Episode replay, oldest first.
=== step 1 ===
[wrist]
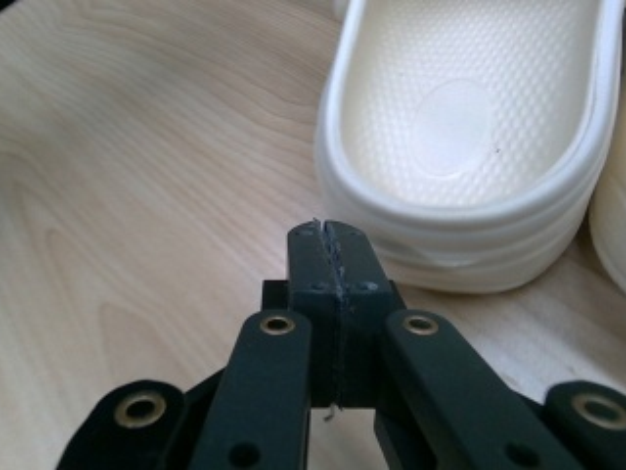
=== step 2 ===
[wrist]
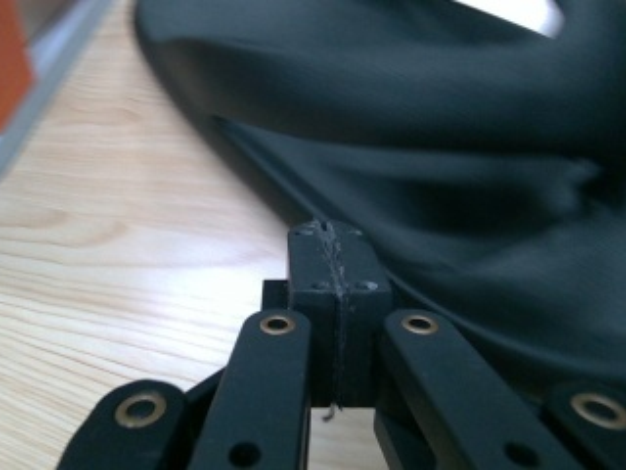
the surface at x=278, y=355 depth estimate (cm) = 6.5
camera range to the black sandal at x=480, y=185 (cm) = 13.6
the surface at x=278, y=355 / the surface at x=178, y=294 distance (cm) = 10.3
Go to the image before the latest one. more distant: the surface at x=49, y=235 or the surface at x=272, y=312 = surface at x=49, y=235
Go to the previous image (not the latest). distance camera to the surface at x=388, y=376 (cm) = 7.4
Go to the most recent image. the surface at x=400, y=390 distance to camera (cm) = 6.8
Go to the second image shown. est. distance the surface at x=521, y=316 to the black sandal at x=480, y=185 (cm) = 4.4
